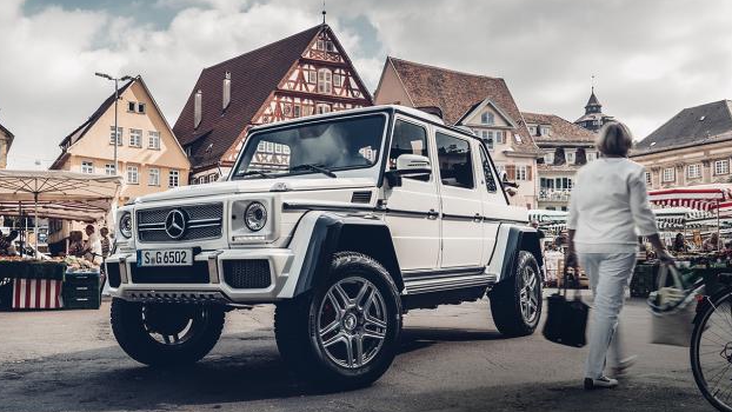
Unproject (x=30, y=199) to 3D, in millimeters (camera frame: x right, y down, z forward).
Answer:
(-7591, -155, 16622)

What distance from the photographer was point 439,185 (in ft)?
22.6

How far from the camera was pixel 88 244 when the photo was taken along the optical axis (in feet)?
67.5

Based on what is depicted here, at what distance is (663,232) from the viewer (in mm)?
26740

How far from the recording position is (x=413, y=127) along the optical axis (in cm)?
670

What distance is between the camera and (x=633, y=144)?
533 centimetres

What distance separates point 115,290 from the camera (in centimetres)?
576

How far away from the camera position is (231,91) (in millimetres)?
55010

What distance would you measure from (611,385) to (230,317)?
737 centimetres

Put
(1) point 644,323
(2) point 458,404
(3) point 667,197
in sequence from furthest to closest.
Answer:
(3) point 667,197 > (1) point 644,323 > (2) point 458,404

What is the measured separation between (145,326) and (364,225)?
220 cm

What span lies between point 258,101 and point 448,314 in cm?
3990

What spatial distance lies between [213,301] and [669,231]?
25.2 m

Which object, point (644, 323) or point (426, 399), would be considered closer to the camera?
point (426, 399)

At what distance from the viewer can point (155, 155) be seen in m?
51.2

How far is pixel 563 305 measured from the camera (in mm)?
5529

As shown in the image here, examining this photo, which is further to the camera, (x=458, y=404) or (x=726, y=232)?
(x=726, y=232)

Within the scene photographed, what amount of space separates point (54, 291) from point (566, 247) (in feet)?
35.5

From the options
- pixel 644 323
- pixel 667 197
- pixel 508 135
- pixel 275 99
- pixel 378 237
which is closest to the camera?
pixel 378 237

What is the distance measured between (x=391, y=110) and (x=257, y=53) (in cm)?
5116

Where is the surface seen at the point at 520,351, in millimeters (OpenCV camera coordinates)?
(1471, 1390, 7238)

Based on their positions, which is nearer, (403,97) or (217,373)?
(217,373)

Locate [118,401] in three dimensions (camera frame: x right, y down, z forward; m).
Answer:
(-1.66, 1.31, 4.89)
